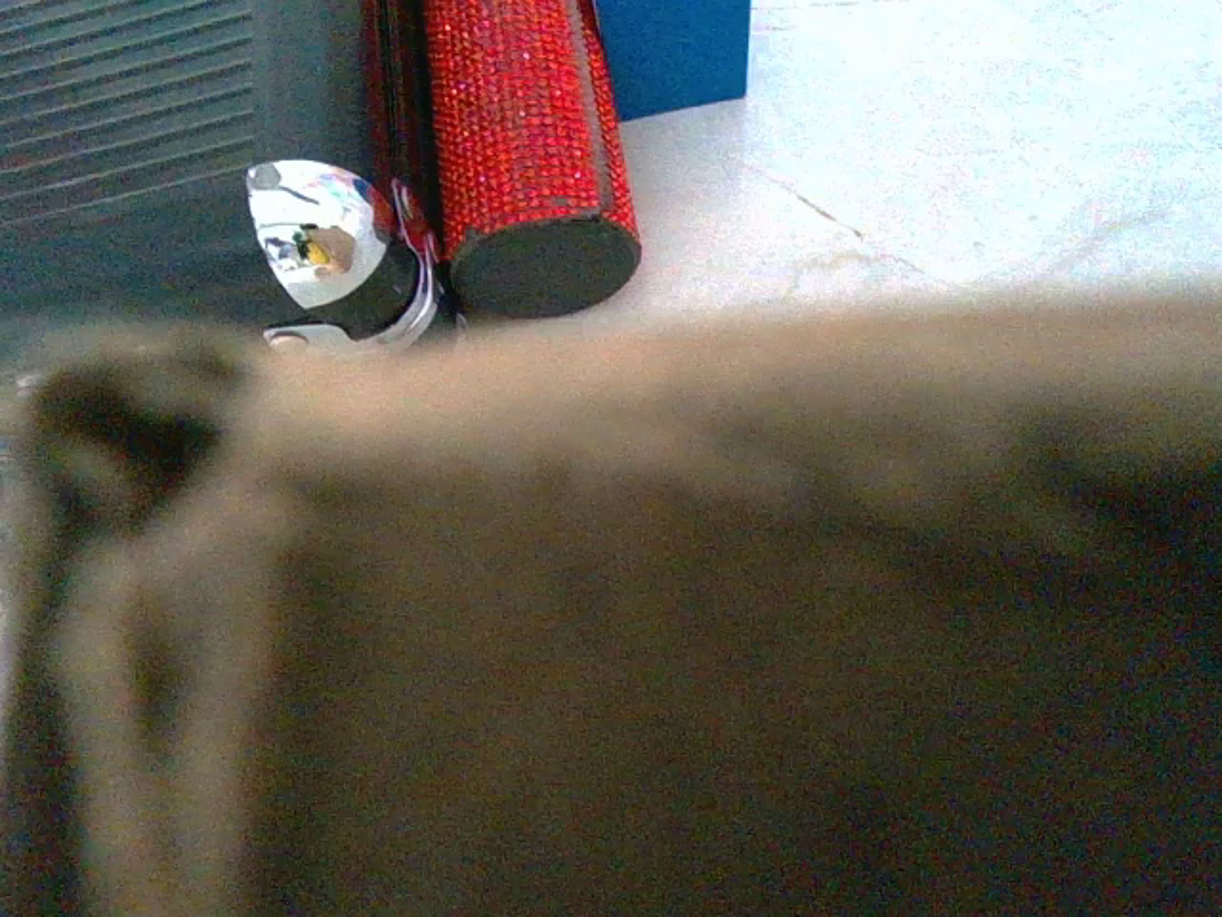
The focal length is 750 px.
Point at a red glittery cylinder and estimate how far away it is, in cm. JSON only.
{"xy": [537, 201], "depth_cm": 13.3}
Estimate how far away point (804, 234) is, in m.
0.164
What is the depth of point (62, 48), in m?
0.119
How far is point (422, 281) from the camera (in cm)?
12.9
